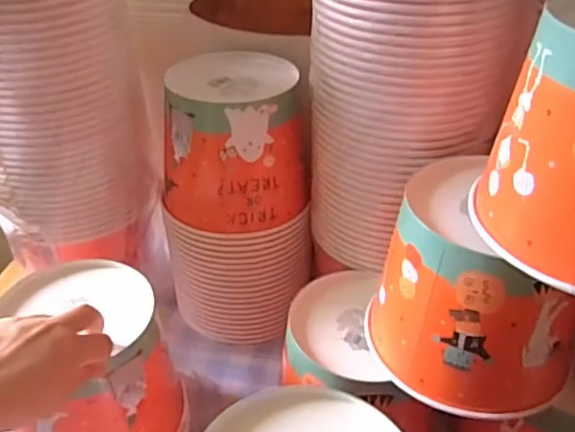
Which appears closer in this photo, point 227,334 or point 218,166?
point 218,166

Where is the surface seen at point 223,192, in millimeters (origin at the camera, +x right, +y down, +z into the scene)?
(-61, -23, 562)

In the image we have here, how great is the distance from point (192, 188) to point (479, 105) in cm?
26.9

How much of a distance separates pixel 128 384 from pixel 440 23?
362 mm

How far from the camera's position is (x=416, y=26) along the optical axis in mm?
423

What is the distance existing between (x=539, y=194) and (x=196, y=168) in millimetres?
319

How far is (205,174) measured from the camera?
1.826ft

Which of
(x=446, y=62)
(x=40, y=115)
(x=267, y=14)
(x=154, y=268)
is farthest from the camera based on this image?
(x=154, y=268)

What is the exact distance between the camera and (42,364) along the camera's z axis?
0.377 meters

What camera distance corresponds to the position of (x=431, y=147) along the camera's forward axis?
48.8cm

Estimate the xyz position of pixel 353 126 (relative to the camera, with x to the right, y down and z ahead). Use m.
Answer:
(0.055, -0.074, 0.488)

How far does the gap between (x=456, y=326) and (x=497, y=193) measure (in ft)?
0.317

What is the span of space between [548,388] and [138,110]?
0.446 m

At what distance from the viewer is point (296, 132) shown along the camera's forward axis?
1.880ft

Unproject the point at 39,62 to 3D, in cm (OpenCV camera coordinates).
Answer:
(-20.3, -12.6, 48.4)

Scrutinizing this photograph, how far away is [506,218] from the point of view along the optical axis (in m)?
0.361

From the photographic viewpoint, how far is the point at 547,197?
0.333 meters

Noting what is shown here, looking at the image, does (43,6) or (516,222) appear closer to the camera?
(516,222)

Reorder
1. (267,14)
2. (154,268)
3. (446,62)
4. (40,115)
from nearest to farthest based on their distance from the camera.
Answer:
(446,62), (40,115), (267,14), (154,268)

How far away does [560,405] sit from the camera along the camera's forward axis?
1.461ft

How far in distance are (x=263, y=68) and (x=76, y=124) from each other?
189 millimetres

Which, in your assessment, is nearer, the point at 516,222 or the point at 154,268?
the point at 516,222

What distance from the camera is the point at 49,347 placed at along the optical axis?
15.20 inches
